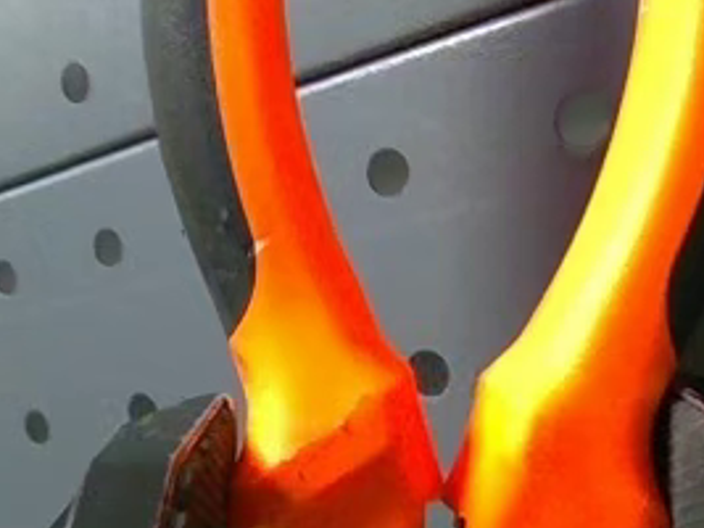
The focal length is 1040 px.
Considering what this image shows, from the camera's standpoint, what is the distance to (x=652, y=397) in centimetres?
8.8

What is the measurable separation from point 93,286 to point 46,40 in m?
0.036

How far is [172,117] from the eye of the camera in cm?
8.7

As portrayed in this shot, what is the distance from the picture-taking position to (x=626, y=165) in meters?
0.088

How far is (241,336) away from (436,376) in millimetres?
42

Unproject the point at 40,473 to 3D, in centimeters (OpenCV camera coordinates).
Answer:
(-5.1, 3.4, 16.7)

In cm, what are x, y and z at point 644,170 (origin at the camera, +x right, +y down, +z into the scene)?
(2.4, -0.8, 8.6)

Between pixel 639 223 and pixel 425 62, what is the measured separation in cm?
4.4

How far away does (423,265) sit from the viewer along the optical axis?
125 millimetres

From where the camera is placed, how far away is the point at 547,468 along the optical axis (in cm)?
8.7

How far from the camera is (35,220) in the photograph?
16.0cm

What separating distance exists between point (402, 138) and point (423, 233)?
0.011 metres

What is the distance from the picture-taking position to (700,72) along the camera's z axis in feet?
0.285

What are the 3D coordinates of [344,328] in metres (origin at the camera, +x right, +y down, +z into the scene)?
(-0.001, 0.005, 0.087)

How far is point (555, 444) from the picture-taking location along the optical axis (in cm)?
8.6

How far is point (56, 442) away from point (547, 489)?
10.0 cm

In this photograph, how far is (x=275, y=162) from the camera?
3.41 inches

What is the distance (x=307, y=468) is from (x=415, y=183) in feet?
0.154
